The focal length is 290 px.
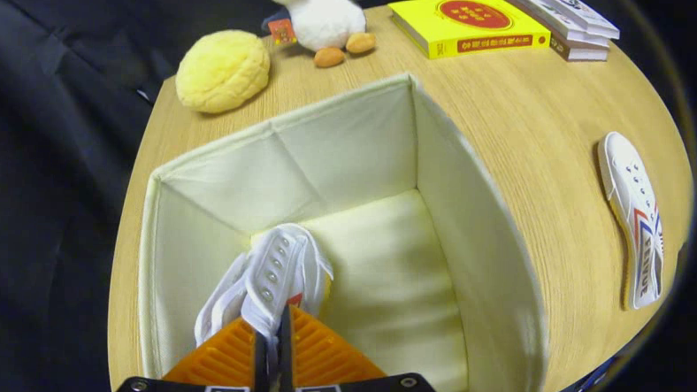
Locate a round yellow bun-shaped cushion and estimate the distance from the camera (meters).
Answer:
(223, 71), 0.345 meters

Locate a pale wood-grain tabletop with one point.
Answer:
(546,127)

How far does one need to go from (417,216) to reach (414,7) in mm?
429

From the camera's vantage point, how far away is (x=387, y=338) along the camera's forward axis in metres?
0.241

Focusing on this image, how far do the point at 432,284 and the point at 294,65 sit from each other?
1.407ft

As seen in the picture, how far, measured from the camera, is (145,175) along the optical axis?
1.427 ft

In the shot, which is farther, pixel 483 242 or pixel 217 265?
pixel 217 265

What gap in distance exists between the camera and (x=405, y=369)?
0.223 meters

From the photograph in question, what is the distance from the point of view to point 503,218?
117 mm

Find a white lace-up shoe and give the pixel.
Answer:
(276,273)

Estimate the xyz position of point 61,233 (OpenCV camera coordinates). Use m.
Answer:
(-0.717, 0.119, 0.465)

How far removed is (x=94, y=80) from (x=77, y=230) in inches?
19.68

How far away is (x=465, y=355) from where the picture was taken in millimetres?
214

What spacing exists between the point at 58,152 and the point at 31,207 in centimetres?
21.3

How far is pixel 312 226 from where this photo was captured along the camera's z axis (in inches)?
11.77

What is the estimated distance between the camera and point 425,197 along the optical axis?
0.274 m

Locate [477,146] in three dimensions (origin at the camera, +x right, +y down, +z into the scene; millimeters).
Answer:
(155, -64, 317)

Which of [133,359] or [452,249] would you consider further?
[133,359]

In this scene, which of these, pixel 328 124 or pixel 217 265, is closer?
pixel 328 124

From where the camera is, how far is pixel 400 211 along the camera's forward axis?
290 mm
